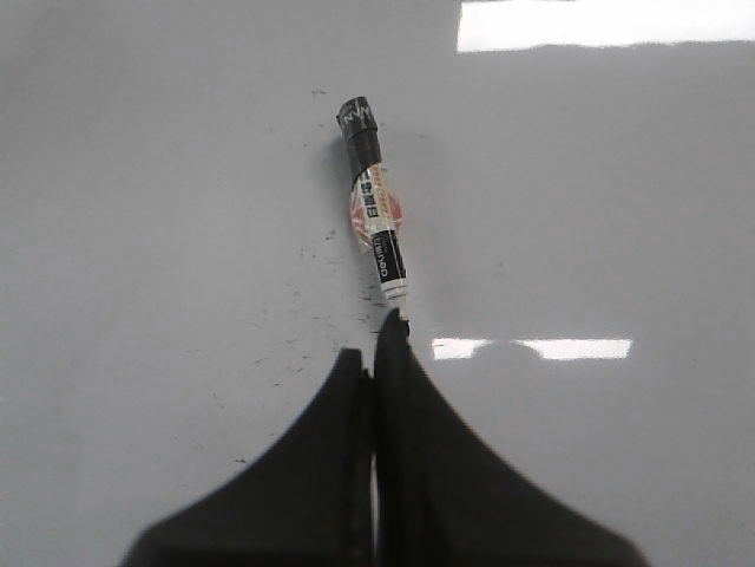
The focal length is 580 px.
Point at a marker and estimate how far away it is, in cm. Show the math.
Position in the image: (375, 212)
Edge pixels: (358, 97), (388, 301)
Size in pixels = √((388 − 358)² + (301 − 97)²) = 206 px
Physical size ≈ 11.9 cm
Depth = focal length × physical size ÷ size in pixels = 580 × 11.9 ÷ 206 = 33.5 cm
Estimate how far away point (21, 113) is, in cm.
37.1
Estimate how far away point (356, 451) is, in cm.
8.3
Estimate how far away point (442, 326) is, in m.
0.33
